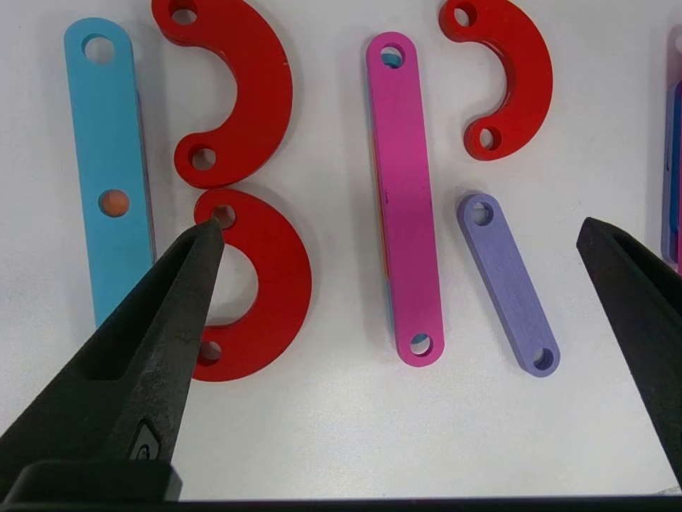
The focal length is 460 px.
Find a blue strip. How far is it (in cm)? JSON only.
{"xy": [106, 170], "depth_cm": 15.3}
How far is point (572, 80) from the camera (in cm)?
20.7
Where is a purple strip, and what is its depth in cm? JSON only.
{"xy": [509, 284], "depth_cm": 19.7}
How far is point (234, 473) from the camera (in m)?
0.181
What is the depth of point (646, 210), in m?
0.221
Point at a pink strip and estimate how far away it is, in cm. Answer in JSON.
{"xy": [406, 200], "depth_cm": 18.3}
